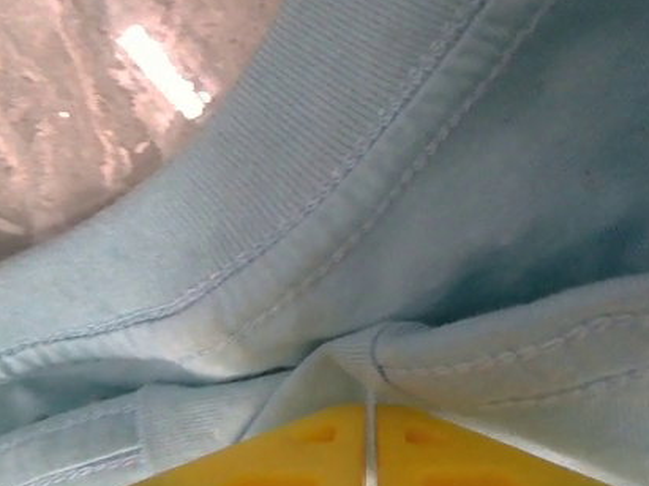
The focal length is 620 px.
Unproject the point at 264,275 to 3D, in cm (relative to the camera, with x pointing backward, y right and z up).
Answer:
(-9.2, -0.9, -0.5)

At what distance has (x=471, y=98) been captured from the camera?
3.01 inches

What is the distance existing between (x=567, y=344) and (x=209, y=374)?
0.187ft

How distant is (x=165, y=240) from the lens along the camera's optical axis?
96 mm

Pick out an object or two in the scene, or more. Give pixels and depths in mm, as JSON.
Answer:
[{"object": "t-shirt", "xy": [558, 111], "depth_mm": 77}]

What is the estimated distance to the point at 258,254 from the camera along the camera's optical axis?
91mm

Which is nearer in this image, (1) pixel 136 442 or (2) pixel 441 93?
(2) pixel 441 93

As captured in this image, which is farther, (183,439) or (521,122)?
(183,439)

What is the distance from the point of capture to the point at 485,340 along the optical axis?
80 millimetres

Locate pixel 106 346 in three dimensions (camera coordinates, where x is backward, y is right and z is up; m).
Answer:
(-0.106, -0.036, -0.017)

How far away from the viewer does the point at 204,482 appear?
7.0 cm

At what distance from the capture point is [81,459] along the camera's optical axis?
113mm

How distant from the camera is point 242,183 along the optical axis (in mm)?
89

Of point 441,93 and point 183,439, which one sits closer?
point 441,93

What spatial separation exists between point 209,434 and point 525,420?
2.03 inches

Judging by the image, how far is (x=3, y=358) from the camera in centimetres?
11.2

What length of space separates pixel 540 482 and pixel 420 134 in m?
0.04

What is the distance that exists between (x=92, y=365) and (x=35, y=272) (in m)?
0.02
